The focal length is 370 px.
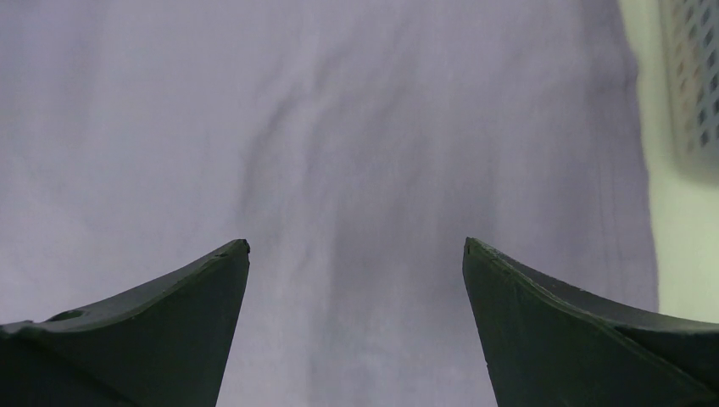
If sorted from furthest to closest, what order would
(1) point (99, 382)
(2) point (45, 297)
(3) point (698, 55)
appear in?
(2) point (45, 297) > (3) point (698, 55) > (1) point (99, 382)

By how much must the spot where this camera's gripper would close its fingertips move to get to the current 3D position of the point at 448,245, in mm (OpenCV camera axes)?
(53, 6, 57)

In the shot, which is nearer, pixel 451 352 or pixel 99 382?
pixel 99 382

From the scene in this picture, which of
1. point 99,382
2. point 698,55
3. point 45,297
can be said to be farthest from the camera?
point 45,297

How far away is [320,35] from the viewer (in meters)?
0.232

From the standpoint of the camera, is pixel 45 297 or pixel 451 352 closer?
pixel 451 352

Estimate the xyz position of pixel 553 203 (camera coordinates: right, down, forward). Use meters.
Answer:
(0.109, -0.001, 0.203)

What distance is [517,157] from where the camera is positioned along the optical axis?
0.208 meters

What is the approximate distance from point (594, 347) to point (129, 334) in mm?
89

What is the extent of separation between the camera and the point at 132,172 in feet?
0.766

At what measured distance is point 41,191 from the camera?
23.9cm

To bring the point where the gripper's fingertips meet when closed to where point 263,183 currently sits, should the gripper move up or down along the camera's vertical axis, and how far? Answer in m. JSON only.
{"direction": "up", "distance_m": 0.030}

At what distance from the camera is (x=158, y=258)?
0.736 ft

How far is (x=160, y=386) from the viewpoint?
83mm

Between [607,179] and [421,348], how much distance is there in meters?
0.139

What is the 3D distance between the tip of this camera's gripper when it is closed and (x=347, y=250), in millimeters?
64

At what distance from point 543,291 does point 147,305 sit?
93 mm

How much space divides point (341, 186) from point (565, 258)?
0.131 metres

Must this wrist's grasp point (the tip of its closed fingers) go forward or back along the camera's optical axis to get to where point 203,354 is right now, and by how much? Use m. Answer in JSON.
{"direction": "back", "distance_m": 0.043}

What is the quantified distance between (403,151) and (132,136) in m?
0.175

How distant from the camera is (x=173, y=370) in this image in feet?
0.292

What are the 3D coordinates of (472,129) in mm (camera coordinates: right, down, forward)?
(67, -44, 214)

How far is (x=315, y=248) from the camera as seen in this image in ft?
0.705

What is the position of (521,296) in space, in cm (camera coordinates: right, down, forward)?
(4.3, 2.4, 9.6)

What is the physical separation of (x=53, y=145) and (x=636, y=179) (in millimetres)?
360

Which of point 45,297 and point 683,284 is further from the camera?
point 45,297

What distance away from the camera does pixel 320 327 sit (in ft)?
0.685
